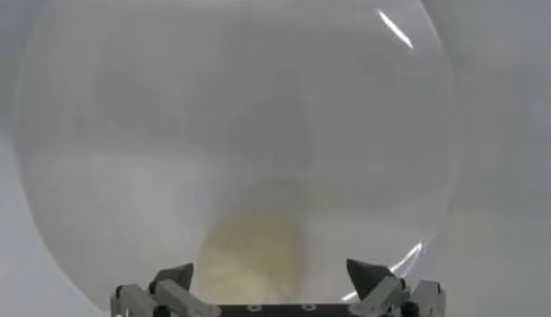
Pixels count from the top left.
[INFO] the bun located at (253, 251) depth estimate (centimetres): 28
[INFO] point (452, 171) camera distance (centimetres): 30
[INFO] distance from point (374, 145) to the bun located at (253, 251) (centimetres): 12
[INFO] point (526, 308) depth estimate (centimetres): 34
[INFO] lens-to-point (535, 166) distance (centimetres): 33
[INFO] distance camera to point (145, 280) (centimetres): 27
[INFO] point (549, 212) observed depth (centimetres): 34
